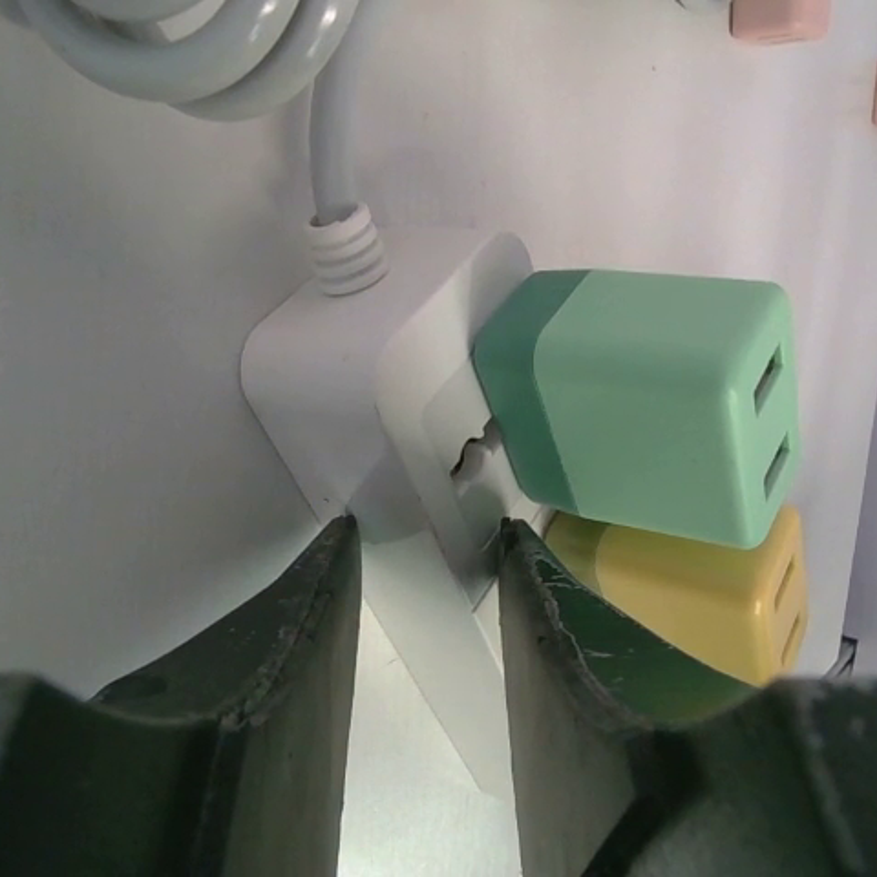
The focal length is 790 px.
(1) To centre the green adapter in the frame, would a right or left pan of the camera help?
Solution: right
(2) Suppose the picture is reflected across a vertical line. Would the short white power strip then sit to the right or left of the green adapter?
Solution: right
